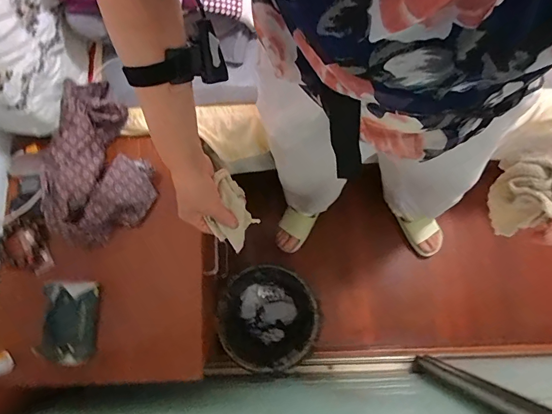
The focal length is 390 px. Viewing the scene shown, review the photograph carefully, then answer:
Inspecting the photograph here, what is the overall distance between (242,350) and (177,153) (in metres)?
0.785

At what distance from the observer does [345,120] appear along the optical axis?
415 mm

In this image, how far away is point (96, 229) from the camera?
75.6cm

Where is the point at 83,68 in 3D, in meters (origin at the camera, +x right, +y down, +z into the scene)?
(-0.409, -0.294, 0.823)

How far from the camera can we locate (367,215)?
3.865ft

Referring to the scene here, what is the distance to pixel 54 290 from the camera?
0.710 metres

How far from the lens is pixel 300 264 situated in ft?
3.869

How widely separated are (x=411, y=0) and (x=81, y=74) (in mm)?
783

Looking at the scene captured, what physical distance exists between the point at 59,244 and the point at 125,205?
178mm

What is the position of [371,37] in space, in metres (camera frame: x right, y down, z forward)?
(0.056, -0.099, 0.227)

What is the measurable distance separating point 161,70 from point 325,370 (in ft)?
2.946

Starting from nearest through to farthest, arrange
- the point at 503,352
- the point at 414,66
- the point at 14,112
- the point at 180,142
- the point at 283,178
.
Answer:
the point at 414,66
the point at 180,142
the point at 14,112
the point at 283,178
the point at 503,352

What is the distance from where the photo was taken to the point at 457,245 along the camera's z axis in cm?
135.9

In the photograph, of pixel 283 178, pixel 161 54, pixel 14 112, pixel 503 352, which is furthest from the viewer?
pixel 503 352

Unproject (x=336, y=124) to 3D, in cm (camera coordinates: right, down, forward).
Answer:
(6.6, -9.0, 42.4)

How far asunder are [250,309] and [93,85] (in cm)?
72.0

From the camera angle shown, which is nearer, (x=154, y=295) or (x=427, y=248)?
(x=154, y=295)

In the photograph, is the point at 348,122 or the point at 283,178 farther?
the point at 283,178

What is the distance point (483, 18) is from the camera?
21.4cm

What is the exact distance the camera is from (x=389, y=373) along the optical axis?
0.996 m

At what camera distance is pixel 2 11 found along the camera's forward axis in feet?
2.062

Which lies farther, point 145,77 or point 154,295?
point 154,295

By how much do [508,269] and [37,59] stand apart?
151.0 cm
